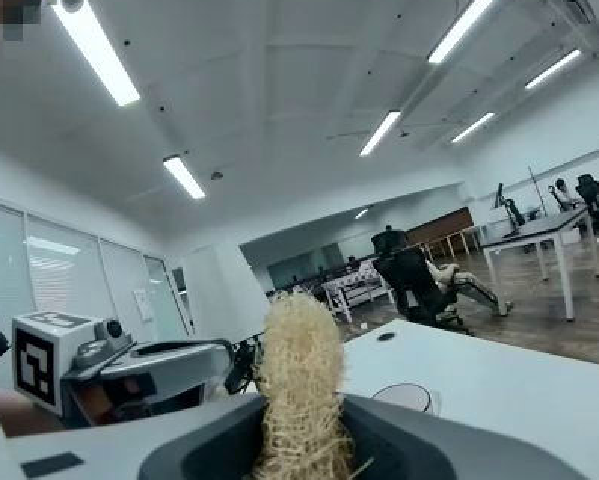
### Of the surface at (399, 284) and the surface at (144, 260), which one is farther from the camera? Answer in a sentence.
That would be the surface at (144, 260).

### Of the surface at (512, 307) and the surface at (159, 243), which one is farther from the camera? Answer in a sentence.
That would be the surface at (159, 243).

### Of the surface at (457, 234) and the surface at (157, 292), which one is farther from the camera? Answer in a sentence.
That would be the surface at (457, 234).

